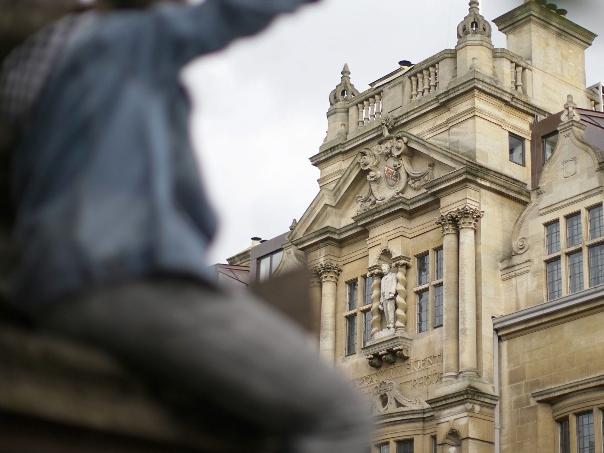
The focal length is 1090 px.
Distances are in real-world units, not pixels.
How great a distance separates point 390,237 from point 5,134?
2172 cm

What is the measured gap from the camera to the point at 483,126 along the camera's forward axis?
23820 mm

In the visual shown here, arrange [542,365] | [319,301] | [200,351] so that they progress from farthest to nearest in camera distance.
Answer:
[319,301] > [542,365] > [200,351]

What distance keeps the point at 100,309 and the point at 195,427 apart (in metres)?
0.38

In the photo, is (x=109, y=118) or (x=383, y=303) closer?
(x=109, y=118)

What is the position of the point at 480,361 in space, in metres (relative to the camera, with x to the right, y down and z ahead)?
(3.60, 2.73, 21.87)

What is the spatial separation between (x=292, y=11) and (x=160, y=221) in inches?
25.6

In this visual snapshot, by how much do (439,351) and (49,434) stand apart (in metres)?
20.6

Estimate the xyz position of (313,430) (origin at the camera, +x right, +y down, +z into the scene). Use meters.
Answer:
(0.03, 0.47, 2.51)

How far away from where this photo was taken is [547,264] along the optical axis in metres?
21.8

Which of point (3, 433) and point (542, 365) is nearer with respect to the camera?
point (3, 433)

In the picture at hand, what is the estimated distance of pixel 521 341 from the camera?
21.7m

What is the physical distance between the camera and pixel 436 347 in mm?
22746

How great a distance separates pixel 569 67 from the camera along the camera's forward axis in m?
26.5

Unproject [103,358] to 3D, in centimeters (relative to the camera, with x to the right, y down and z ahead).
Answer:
(-44, 29, 248)

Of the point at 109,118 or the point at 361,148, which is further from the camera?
the point at 361,148

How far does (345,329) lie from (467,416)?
493 cm

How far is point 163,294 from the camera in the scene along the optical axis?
8.07ft

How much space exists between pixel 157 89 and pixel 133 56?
0.32ft

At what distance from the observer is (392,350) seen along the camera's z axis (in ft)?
76.3

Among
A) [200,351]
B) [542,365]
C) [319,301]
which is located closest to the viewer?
[200,351]

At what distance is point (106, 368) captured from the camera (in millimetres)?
2482

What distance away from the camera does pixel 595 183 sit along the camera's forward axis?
21.3 m
